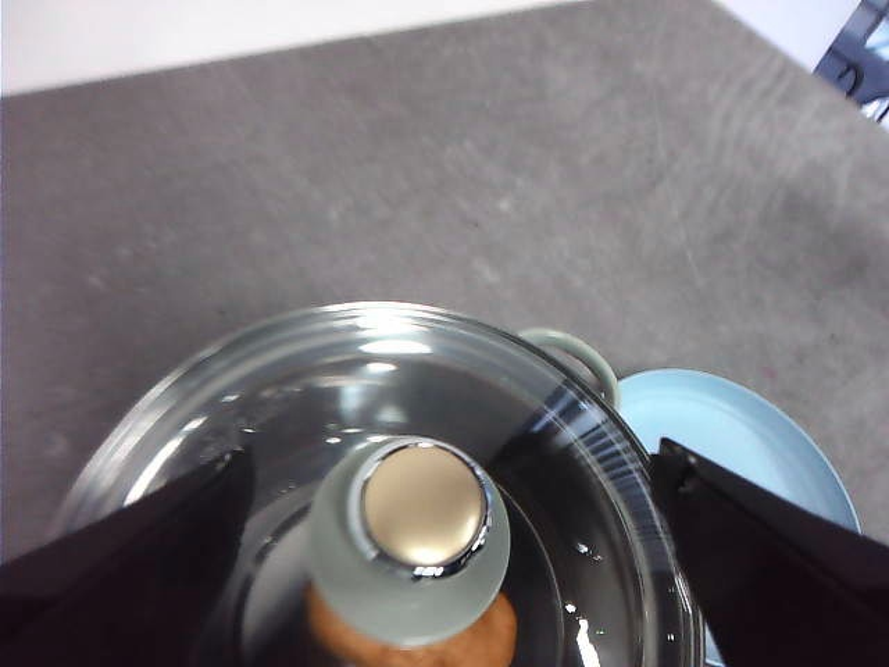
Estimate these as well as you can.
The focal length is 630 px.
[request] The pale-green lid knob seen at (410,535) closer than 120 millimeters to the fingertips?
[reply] yep
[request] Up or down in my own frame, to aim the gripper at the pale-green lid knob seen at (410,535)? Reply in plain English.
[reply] In the gripper frame, pointing straight at the pale-green lid knob seen at (410,535) requires the gripper to move down.
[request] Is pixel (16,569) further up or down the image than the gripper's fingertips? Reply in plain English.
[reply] In the image, pixel (16,569) appears further down.
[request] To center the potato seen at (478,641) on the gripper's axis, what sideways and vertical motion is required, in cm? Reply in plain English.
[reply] The in-plane displacement from the gripper axis to the potato seen at (478,641) amounts to 1.0 centimeters to the right and 13.9 centimeters down.
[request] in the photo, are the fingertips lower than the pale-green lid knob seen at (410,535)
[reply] Nope.
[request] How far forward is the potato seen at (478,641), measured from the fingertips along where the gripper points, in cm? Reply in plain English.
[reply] The gripper's remaining advance to be level with the potato seen at (478,641) is 8.6 centimeters.
